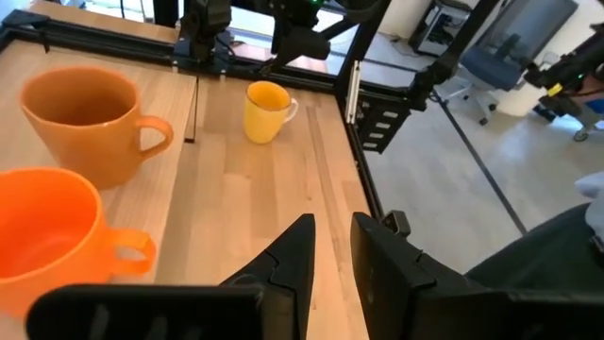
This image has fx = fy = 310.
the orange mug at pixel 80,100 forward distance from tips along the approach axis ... 0.215 metres
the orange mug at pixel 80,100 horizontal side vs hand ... left
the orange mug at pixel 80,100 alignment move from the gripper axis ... 0.238 metres left, 0.020 metres up
